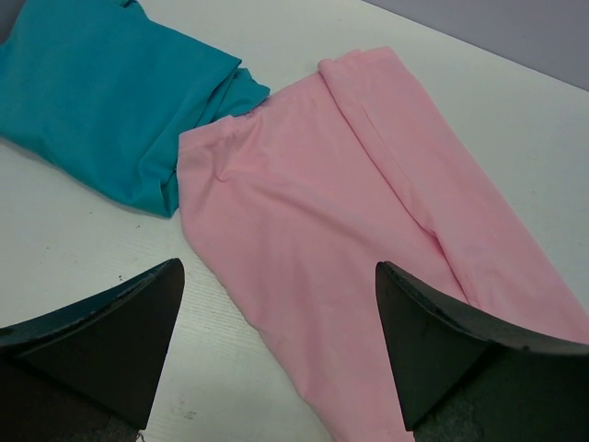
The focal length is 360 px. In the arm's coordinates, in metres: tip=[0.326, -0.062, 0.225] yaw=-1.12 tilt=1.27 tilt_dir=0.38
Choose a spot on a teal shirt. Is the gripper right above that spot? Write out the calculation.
Teal shirt: at (103, 87)
Going straight down, the gripper lands at: (240, 323)
Offset right in the image ~ -0.155 m
Offset up in the image ~ 0.221 m
Image right, in the arm's axes = (cos(yaw), sin(yaw)) = (cos(-1.12), sin(-1.12)) = (0.436, -0.900)
Image up, in the arm's axes = (-sin(yaw), cos(yaw)) = (0.900, 0.436)
Move = offset right * image right + offset up * image up = -0.155 * (0.436, -0.900) + 0.221 * (0.900, 0.436) = (0.131, 0.236) m
New position = tip + move = (0.326, -0.062) + (0.131, 0.236) = (0.457, 0.174) m
Length of the move = sqrt(0.131**2 + 0.236**2) = 0.270 m
Lined up (within 0.02 m)? 0.270 >= 0.02, so no
